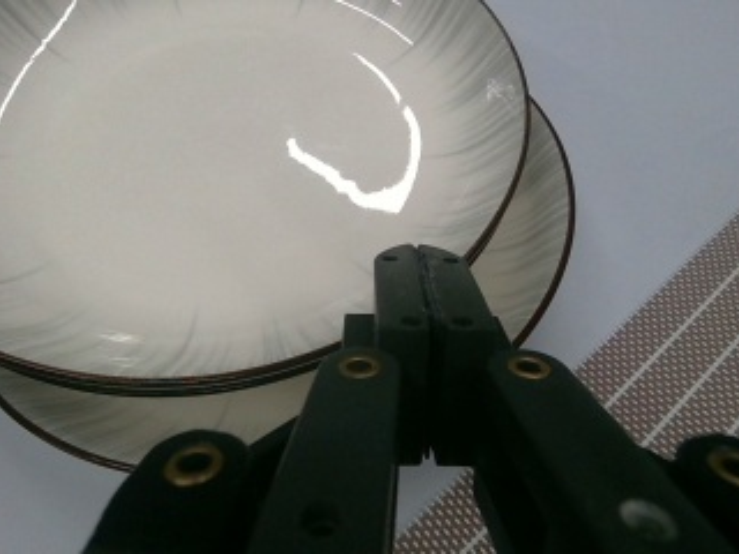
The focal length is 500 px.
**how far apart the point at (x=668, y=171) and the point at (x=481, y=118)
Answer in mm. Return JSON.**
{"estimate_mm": 78}

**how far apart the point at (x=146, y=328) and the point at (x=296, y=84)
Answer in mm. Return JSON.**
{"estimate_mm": 107}

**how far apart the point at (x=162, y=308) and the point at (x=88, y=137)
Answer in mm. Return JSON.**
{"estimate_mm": 77}

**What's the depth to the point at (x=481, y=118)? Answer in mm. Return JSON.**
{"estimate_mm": 169}

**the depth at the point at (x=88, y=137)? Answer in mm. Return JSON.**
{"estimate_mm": 186}

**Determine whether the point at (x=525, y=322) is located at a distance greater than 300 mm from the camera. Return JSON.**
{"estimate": false}

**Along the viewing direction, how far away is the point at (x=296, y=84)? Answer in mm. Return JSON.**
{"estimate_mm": 195}

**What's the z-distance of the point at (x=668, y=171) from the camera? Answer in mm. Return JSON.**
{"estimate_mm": 187}

